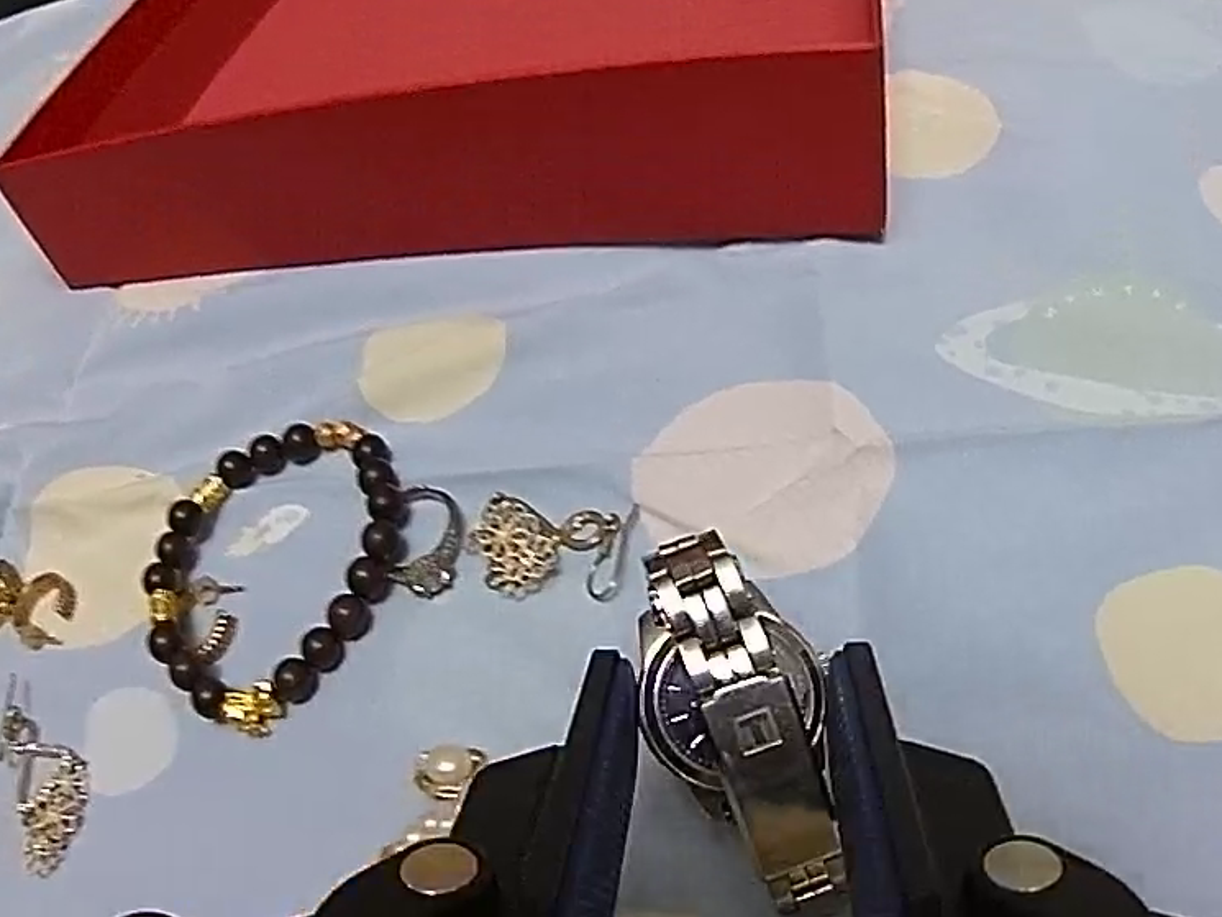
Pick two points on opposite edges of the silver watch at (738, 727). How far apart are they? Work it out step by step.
True size ≈ 2.2 cm
Opposite edges: (679, 776), (819, 662)
Apparent size = √((819 − 679)² + (776 − 662)²) = 181 px
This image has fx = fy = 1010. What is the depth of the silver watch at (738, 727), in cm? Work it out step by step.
Distance = focal length × true size / apparent size = 1010 × 2.2 / 181 = 12.3 cm
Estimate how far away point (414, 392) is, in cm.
21.0
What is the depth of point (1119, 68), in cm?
25.5
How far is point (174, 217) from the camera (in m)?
0.230
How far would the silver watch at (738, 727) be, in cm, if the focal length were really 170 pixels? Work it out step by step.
Distance = focal length × true size / apparent size = 170 × 2.2 / 181 = 2.1 cm
